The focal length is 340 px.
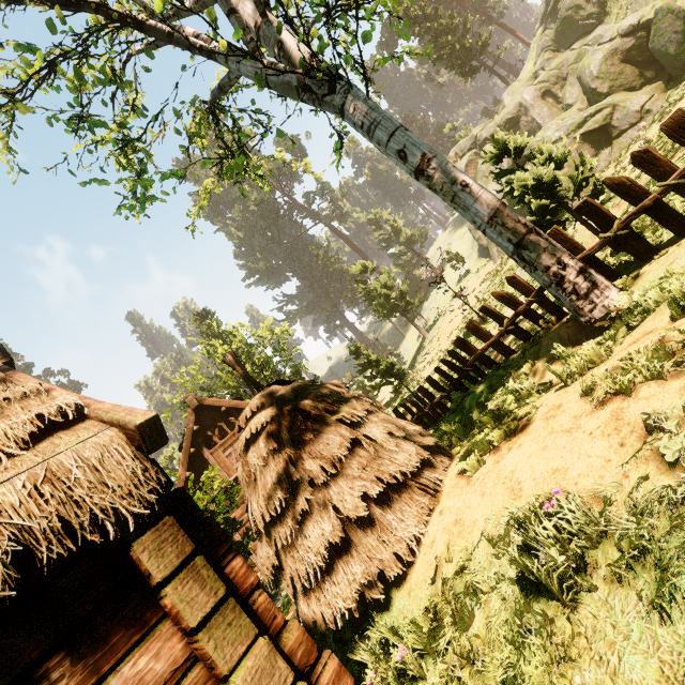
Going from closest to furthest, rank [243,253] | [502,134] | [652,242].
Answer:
1. [652,242]
2. [502,134]
3. [243,253]

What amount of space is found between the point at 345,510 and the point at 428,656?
1.61 metres

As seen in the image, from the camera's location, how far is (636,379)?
2926 millimetres

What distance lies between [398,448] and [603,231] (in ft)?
15.5

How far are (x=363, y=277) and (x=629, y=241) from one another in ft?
195

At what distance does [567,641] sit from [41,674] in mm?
3152

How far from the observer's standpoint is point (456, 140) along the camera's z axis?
48156 mm

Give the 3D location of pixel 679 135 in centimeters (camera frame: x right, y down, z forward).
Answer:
(429, -264, 437)

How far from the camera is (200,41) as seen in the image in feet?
20.6

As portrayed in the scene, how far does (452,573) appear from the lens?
130 inches

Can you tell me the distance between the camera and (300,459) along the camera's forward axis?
463cm

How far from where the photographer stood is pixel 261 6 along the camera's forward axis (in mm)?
6156

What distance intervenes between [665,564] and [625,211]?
13.6 metres

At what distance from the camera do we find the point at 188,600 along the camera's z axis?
2.35 meters

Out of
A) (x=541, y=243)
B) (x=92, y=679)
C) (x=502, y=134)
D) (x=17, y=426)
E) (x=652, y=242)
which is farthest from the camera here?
(x=502, y=134)

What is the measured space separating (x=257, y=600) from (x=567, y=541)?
7.87ft

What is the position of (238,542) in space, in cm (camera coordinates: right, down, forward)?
(-348, 666, 1142)

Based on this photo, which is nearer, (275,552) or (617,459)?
(617,459)

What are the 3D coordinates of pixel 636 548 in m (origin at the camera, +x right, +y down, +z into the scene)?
(1.69, 1.18, 1.97)

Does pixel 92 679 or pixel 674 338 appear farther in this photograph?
pixel 674 338

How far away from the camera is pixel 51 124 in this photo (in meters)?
7.91

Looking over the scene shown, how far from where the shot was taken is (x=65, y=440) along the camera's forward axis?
271 centimetres

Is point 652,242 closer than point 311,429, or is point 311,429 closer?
point 311,429
